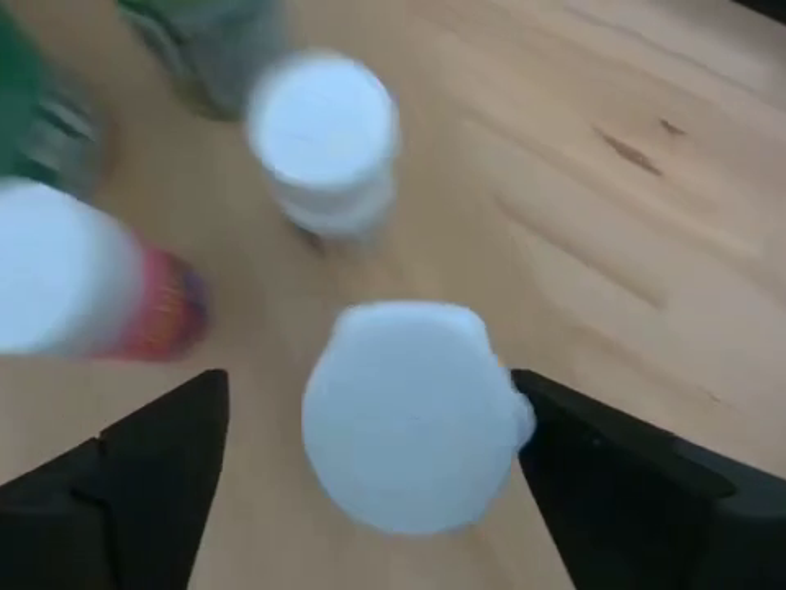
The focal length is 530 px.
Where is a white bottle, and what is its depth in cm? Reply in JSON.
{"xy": [321, 112], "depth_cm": 12.1}
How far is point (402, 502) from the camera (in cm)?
8.1
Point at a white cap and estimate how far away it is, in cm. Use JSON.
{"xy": [35, 259], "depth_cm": 11.1}
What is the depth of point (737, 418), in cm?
20.7
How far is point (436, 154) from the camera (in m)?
0.19
